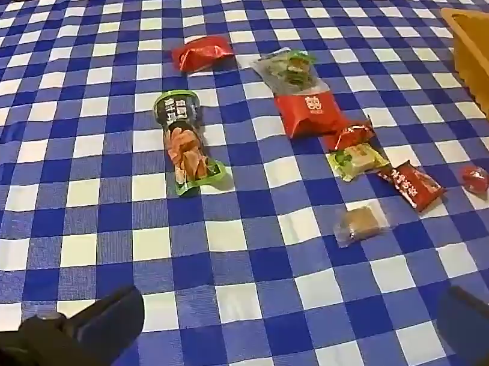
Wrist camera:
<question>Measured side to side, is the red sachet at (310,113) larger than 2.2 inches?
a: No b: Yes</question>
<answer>a</answer>
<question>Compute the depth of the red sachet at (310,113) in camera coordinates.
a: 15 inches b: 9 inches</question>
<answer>a</answer>
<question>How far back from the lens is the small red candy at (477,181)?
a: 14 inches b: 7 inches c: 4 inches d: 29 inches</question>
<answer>a</answer>
